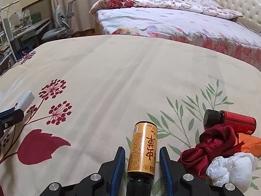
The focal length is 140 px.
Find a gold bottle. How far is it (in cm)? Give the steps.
Position in the image: (143, 138)
Edges: (129, 158), (155, 161)
Apparent span = √((155 - 129)² + (161 - 158)²) = 26 px
Actual span ≈ 2.1 cm
Depth = focal length × actual span / apparent span = 140 × 2.1 / 26 = 11.3 cm
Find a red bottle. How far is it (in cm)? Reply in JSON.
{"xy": [236, 121], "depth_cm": 13.6}
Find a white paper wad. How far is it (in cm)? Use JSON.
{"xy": [232, 170], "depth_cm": 9.1}
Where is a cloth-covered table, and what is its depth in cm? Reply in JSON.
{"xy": [133, 72], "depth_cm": 22.5}
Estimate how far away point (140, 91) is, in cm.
19.4
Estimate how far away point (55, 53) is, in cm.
30.2
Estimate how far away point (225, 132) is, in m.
0.12
